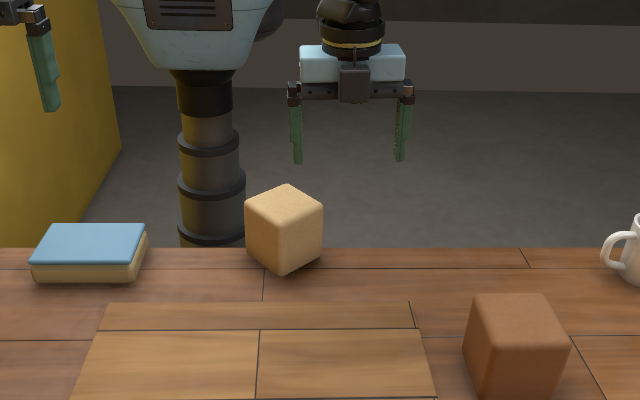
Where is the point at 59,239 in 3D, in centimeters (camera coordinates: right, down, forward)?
(-34.3, 5.2, 74.1)

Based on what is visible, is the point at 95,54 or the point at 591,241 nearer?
the point at 591,241

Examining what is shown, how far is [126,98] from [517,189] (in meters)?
2.338

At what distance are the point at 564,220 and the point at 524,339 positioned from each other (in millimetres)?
2071

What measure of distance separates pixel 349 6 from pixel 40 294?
515 mm

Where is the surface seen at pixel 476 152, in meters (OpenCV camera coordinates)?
(0.825, -0.250, 2.966)

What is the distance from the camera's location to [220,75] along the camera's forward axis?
1010 mm

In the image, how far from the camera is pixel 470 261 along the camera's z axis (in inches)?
31.25

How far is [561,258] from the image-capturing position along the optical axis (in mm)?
807

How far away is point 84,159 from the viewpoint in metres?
2.362

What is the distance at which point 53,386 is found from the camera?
0.588 m

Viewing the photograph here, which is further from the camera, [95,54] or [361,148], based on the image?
[361,148]

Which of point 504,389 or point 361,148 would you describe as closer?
point 504,389

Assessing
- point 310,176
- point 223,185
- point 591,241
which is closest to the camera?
point 223,185

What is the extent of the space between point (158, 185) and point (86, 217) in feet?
1.182

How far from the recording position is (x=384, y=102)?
3529mm

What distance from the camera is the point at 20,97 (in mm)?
1801

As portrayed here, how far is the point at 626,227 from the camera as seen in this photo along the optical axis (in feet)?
7.859

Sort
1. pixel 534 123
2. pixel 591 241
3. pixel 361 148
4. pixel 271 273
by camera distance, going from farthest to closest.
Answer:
1. pixel 534 123
2. pixel 361 148
3. pixel 591 241
4. pixel 271 273

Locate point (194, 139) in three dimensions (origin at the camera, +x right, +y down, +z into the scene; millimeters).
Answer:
(-241, -116, 1081)

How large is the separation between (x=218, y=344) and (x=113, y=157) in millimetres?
2322

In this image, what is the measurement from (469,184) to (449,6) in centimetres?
314.1

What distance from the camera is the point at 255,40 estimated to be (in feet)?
3.721
